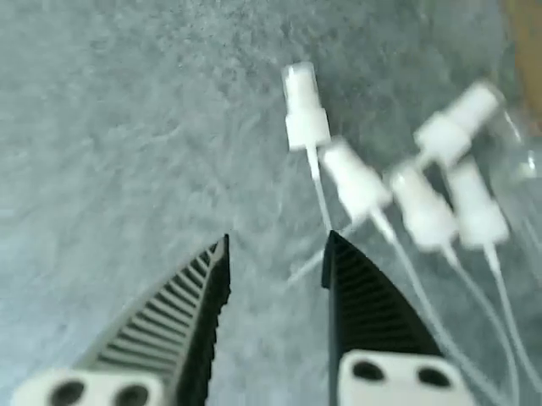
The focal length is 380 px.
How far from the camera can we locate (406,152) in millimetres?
202

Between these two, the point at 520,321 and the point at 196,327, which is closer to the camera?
the point at 196,327

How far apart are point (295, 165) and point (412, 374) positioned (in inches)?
5.79

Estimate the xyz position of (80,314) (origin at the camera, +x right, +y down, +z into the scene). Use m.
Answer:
(-0.117, 0.066, 0.237)

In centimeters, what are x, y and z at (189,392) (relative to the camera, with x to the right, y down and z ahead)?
(-1.7, 3.9, 8.1)

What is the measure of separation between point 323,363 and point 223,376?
0.196 ft

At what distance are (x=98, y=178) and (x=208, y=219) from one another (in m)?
0.071

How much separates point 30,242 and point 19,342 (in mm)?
68

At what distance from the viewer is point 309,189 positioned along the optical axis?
210mm

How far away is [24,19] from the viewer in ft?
0.746

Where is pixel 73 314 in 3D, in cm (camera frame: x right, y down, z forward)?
(-12.2, 6.6, 23.8)

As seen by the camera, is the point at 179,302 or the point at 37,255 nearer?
the point at 179,302

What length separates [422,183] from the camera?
19.1 cm

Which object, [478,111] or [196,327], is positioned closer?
[196,327]

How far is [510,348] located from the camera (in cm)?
20.5

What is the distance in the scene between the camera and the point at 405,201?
0.189 m

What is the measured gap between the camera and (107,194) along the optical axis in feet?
0.743

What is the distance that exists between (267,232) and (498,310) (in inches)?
5.13

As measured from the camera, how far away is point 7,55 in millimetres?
229

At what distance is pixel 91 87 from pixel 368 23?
160 mm

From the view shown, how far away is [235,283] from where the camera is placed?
221mm
